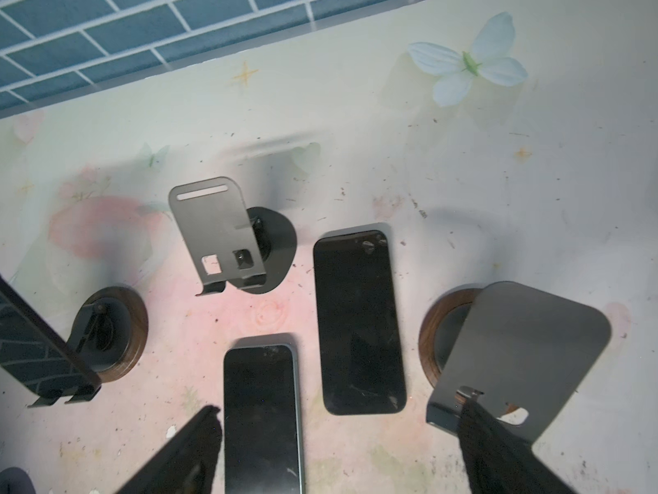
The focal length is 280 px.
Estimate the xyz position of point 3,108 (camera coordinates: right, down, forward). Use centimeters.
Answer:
(-51.4, -20.5, 46.1)

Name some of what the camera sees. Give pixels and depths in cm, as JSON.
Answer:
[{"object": "empty stand", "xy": [532, 342], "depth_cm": 15.5}]

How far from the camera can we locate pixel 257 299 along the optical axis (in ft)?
0.92

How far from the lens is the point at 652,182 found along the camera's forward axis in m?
0.23

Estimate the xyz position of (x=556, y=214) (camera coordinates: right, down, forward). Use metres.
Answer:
(0.200, -0.027, 0.241)

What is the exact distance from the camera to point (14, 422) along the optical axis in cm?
30.8

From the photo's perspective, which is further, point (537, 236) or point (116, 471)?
point (116, 471)

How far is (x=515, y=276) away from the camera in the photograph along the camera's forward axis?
0.24 m

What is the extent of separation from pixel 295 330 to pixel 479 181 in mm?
219

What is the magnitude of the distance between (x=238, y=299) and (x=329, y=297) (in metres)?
0.10

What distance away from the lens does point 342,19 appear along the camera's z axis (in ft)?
1.16

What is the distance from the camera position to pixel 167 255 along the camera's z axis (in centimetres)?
31.5

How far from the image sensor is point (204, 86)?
362 mm

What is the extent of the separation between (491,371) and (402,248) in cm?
12.1

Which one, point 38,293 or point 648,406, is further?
point 38,293

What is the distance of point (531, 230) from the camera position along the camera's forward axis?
242mm

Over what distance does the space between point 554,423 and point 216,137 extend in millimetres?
416

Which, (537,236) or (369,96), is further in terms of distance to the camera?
(369,96)
